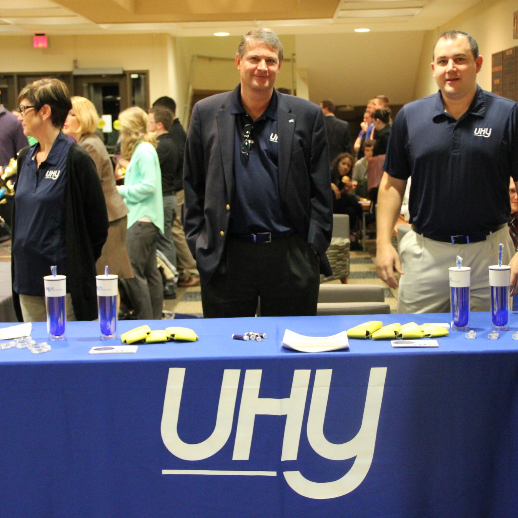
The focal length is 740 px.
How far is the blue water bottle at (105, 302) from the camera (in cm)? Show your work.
Edges: (106, 265), (108, 339)
Physical size ≈ 23.5 cm
Apparent size = sqrt((108 - 106)^2 + (339 - 265)^2) = 74 px
Depth = focal length * physical size / apparent size = 740 * 23.5 / 74 = 235.0 cm
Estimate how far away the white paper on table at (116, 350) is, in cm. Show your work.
Edges: (89, 350), (137, 349)
Physical size ≈ 14.2 cm
Apparent size = sqrt((137 - 89)^2 + (350 - 349)^2) = 48 px
Depth = focal length * physical size / apparent size = 740 * 14.2 / 48 = 218.9 cm
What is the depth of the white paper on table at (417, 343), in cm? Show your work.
Edges: (391, 343), (438, 343)
Physical size ≈ 13.9 cm
Apparent size = 438 - 391 = 47 px
Depth = focal length * physical size / apparent size = 740 * 13.9 / 47 = 218.9 cm
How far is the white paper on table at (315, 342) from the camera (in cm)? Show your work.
Edges: (282, 340), (348, 343)
Physical size ≈ 19.6 cm
Apparent size = sqrt((348 - 282)^2 + (343 - 340)^2) = 66 px
Depth = focal length * physical size / apparent size = 740 * 19.6 / 66 = 219.8 cm
